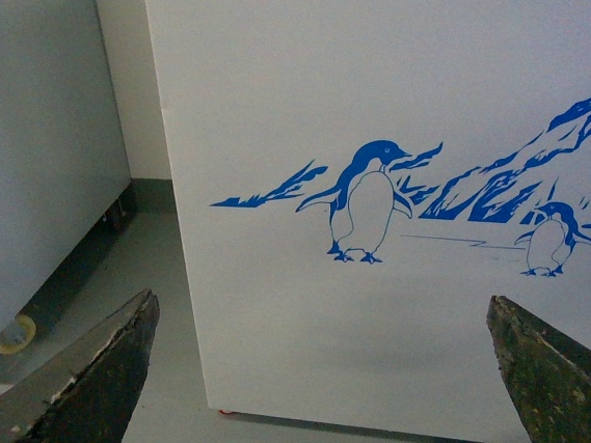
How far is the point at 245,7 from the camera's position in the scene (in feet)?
1.03

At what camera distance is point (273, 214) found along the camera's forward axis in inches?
15.59

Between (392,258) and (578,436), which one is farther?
(392,258)

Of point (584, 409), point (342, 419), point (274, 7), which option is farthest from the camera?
point (342, 419)

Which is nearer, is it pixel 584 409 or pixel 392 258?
pixel 584 409

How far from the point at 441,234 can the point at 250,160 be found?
0.19 metres

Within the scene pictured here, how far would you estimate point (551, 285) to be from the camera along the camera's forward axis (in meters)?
0.40

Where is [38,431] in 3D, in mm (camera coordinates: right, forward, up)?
(-37, 58, -30)

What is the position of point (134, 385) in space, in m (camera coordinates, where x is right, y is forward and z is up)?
(-0.034, 0.086, -0.034)

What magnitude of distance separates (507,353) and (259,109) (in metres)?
0.29

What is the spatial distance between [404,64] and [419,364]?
1.071ft

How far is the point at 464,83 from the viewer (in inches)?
12.51

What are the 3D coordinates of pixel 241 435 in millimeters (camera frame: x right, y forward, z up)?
(-77, 586, -305)

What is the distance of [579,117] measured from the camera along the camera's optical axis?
0.32 m

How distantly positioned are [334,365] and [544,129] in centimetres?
33.2

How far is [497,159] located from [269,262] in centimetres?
23.0

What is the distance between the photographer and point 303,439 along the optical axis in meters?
0.58

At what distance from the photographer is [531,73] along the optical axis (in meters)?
0.31

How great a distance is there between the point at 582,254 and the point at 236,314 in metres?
0.35

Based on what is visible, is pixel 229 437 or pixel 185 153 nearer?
pixel 185 153

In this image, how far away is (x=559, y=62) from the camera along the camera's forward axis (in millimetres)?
303

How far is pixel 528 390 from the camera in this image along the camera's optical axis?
88 mm

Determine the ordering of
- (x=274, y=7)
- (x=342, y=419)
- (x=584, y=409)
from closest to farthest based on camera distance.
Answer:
(x=584, y=409) < (x=274, y=7) < (x=342, y=419)
